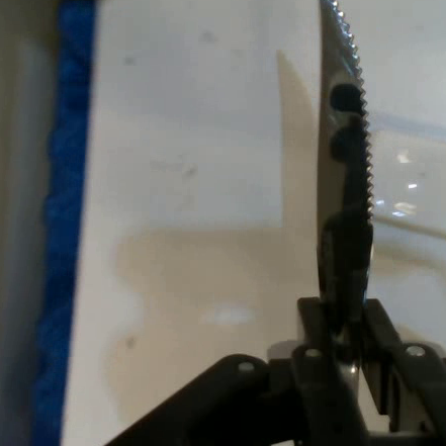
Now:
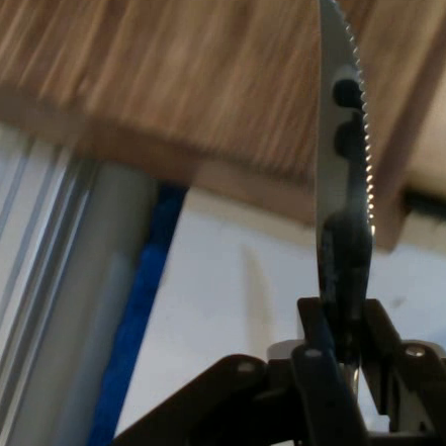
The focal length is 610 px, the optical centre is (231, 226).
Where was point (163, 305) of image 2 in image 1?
[117, 39]
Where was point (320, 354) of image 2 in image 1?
on the gripper
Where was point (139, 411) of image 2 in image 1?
[108, 240]
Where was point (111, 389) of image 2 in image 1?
[60, 225]
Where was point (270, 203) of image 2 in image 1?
out of view
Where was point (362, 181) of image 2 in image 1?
moved
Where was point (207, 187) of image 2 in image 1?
out of view
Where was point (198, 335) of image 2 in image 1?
[197, 85]
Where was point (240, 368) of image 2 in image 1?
on the gripper
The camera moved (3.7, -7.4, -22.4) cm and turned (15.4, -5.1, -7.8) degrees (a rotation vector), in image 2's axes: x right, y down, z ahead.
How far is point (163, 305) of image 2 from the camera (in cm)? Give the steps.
Same point in image 1: (117, 39)
Lens distortion: small
Without the rotation = (117, 39) rotated by (-15.4, 5.1, 7.8) degrees = (190, 200)
Shift in y = 200 - 305 = -105 px
Pixels from centre = 200 - 226 = -26 px
Depth = (focal length · move down - pixels from centre · move ahead) / shift = (610 · (-7.4) - (-26) · (-22.4)) / (-105) = (-4514 - 582.4) / (-105) = -5096.4 / (-105) = 48.5 cm
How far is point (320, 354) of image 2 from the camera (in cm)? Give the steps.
Same point in image 1: it moves with the camera, so can't triangulate
Depth ≈ 13.2 cm
